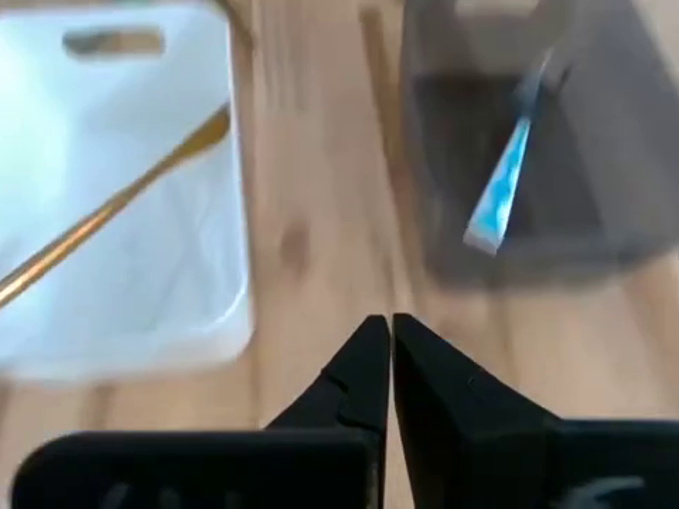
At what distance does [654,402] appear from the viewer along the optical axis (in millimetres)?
248

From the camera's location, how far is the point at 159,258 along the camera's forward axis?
0.276 metres

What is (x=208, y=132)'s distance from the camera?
0.309m

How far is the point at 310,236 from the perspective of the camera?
0.941ft

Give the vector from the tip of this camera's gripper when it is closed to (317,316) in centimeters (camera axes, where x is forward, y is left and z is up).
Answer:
(15.6, 2.5, -1.7)

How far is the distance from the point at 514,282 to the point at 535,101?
6.08 inches

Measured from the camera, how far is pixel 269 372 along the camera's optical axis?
24.9cm

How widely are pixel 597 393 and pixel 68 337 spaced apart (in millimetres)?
294

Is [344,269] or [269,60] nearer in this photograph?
[344,269]

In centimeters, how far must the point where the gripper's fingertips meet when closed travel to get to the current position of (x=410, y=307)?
16.3

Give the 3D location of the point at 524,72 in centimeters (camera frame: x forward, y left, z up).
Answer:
(35.5, -14.4, 14.2)

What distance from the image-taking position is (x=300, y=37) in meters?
0.365

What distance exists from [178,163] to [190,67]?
2.37 inches

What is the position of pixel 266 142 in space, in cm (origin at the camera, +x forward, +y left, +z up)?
(31.8, 5.0, 7.8)

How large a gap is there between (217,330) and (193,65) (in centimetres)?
17.6

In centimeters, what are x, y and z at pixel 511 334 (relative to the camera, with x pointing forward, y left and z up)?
(26.3, -9.9, -4.6)

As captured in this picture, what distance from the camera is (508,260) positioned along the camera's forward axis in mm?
284

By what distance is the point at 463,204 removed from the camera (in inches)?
11.86

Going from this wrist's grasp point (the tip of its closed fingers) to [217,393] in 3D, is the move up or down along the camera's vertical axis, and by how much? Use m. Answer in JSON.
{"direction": "down", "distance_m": 0.055}

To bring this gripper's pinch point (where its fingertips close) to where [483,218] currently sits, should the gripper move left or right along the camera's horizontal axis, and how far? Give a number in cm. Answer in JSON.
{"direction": "right", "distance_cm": 4.7}

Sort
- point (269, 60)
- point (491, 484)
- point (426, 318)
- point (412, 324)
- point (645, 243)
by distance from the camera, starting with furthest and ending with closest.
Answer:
1. point (269, 60)
2. point (645, 243)
3. point (426, 318)
4. point (412, 324)
5. point (491, 484)

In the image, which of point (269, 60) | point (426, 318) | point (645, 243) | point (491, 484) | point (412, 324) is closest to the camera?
point (491, 484)

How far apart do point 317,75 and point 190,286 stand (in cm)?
18.6

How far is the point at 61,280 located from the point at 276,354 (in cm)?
13.4

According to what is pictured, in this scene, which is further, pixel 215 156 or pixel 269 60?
pixel 269 60

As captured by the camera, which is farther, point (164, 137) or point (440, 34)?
point (440, 34)

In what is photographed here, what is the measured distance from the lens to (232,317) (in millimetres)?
209
